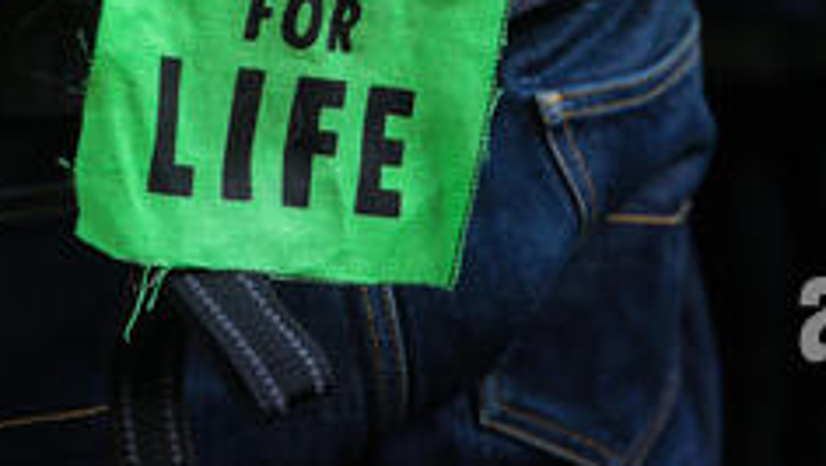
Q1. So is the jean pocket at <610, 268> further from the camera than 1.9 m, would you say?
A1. No.

